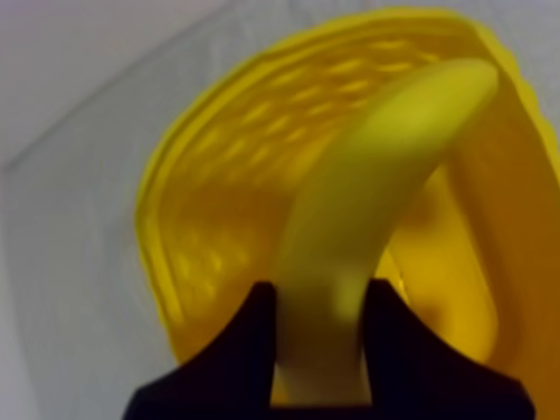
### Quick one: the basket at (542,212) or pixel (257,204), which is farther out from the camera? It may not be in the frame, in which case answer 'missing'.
pixel (257,204)

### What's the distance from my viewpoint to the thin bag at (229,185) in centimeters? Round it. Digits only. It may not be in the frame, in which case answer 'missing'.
missing

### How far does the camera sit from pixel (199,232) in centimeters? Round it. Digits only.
23

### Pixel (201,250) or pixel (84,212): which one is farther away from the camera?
pixel (84,212)

